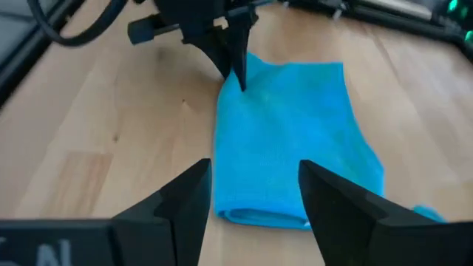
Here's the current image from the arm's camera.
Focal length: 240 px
How much more forward travel do the fingers need to be level with the towel at (286, 122)?
A: 3.1 inches B: 6.0 inches
=> B
left/right distance from the fingertips to the towel at (286, 122)
A: left 1.7 inches B: right 1.7 inches
=> B
